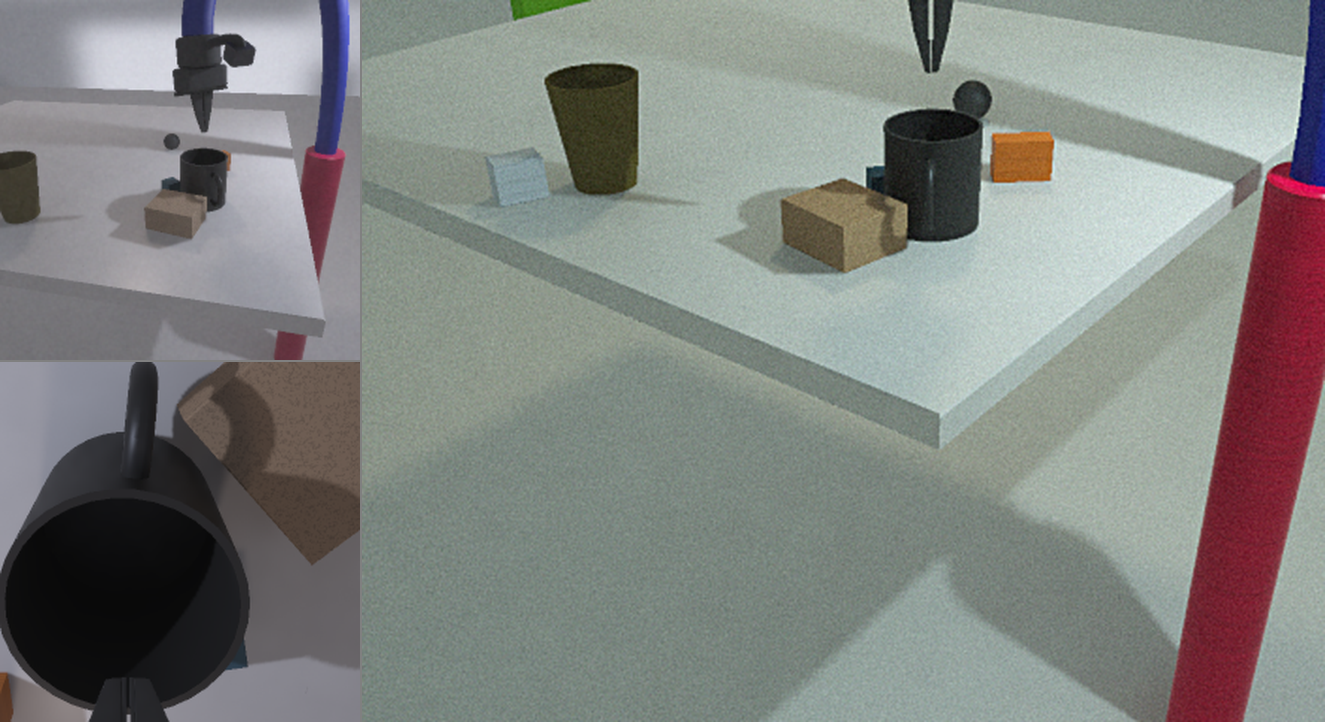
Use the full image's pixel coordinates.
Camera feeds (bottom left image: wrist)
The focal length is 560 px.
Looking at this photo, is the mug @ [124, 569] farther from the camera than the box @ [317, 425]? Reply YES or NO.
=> YES.
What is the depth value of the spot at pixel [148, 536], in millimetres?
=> 275 millimetres.
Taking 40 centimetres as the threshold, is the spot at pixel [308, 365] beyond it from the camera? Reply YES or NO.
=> NO.
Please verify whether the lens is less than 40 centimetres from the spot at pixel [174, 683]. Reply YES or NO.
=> YES.
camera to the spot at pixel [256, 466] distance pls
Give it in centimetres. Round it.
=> 23 centimetres.
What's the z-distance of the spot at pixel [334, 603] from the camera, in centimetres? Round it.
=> 30 centimetres.
